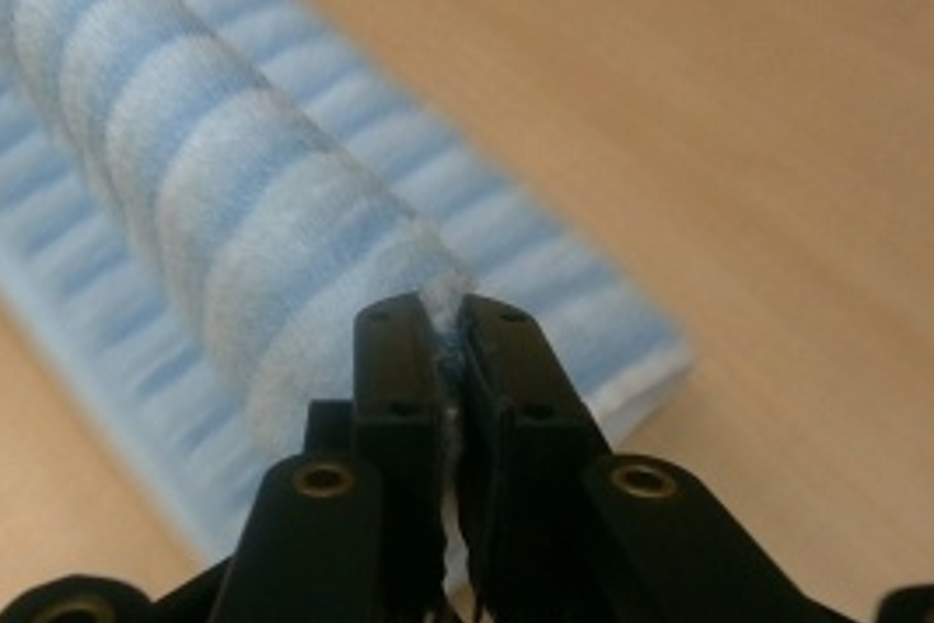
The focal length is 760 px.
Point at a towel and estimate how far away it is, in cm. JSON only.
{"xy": [197, 187], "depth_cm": 14.8}
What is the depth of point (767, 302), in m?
0.203
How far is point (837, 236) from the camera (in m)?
0.212
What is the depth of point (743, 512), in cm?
18.0
